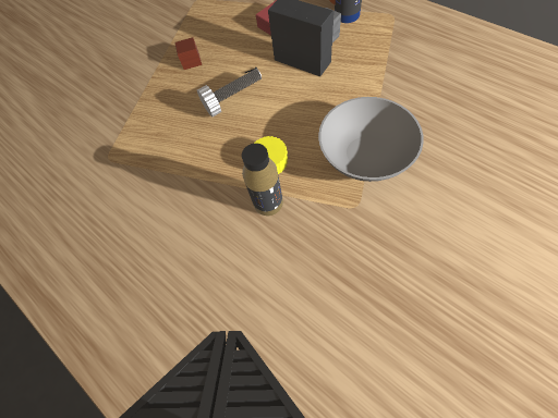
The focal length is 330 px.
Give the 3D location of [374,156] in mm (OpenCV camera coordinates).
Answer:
(142, -79, 493)

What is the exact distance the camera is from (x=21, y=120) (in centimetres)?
60.3

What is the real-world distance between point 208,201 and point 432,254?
316 millimetres

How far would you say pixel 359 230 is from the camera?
0.45 meters

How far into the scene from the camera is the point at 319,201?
18.65 inches

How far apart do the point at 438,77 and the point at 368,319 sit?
1.355ft

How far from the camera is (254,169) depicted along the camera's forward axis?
0.37 meters

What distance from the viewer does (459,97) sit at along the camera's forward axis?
0.53 m

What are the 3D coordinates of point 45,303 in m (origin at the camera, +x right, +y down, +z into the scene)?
(-0.317, 0.128, 0.449)

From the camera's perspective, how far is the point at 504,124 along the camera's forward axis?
499mm

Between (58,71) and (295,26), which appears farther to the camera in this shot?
(58,71)

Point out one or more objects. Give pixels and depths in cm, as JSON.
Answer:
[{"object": "cap", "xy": [276, 151], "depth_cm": 48.6}, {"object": "bowl", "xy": [371, 138], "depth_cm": 50.6}, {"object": "cube", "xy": [187, 53], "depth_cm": 59.0}, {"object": "box", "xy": [302, 35], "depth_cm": 52.2}, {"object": "bottle", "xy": [262, 180], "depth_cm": 38.9}, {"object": "bolt", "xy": [226, 91], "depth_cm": 54.4}]

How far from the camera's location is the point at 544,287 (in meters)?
0.40

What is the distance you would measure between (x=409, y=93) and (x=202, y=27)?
0.42 m

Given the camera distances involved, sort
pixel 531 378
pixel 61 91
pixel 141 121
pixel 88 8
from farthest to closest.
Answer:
pixel 88 8
pixel 61 91
pixel 141 121
pixel 531 378

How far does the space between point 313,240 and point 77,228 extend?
0.35 meters

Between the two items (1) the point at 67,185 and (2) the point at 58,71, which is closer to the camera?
(1) the point at 67,185

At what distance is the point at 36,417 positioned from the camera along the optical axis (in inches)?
47.35
